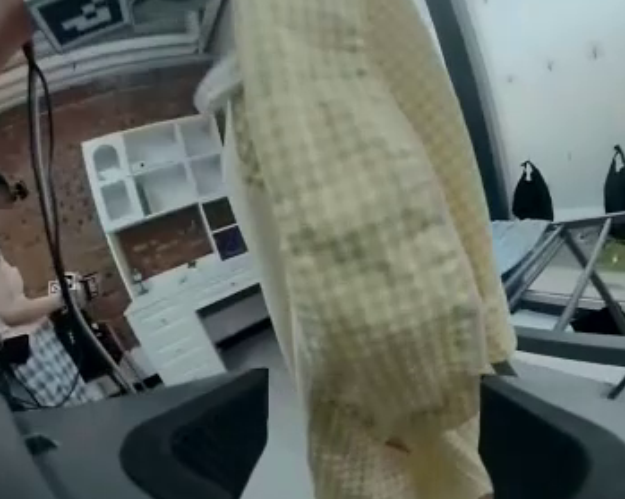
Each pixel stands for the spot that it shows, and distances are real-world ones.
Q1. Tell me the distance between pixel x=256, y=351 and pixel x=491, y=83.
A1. roughly 2.29 meters

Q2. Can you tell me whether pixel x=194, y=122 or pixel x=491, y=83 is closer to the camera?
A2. pixel x=491, y=83

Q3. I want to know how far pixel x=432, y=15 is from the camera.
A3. roughly 0.74 meters

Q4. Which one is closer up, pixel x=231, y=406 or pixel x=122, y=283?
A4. pixel x=231, y=406

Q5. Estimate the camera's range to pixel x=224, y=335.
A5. roughly 2.42 meters

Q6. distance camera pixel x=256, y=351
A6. roughly 2.17 meters

